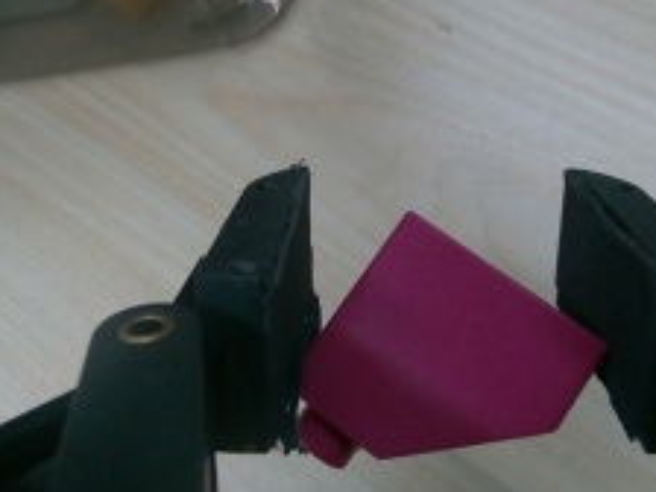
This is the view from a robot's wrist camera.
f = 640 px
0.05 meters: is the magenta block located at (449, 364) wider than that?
no
